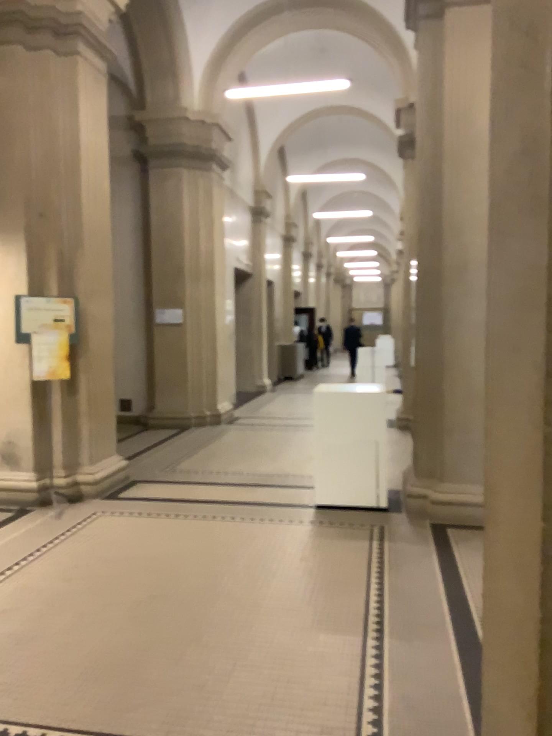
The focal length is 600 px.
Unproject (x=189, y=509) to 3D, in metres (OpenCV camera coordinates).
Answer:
(-0.70, 1.22, 4.93)

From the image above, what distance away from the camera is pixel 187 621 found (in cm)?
310

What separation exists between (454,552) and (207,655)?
6.46 ft

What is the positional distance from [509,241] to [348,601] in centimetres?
267

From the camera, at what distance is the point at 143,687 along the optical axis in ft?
8.41

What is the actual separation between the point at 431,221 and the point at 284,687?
3.59 m

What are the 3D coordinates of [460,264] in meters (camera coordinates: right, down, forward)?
(1.43, -0.74, 4.66)

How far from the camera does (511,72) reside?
1.09 m

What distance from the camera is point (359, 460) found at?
196 inches

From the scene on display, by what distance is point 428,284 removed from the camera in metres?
4.87

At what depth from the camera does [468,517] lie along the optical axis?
4.48 m

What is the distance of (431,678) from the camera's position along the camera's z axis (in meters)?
2.58

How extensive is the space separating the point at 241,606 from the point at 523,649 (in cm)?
247

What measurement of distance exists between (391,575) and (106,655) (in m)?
1.71

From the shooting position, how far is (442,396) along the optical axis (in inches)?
188

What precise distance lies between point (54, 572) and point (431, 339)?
10.5 feet

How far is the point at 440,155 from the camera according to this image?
4.86 metres

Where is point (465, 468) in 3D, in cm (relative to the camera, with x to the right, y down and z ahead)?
(148, 84, 467)
